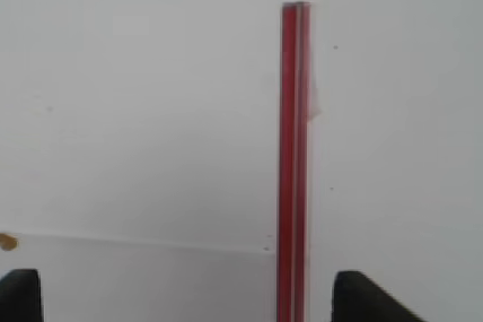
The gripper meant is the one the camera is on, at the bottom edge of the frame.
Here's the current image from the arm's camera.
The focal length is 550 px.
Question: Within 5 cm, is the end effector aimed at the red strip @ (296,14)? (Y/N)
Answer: N

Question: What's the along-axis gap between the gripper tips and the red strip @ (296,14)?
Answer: 11.7 cm

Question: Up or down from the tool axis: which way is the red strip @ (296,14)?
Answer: up

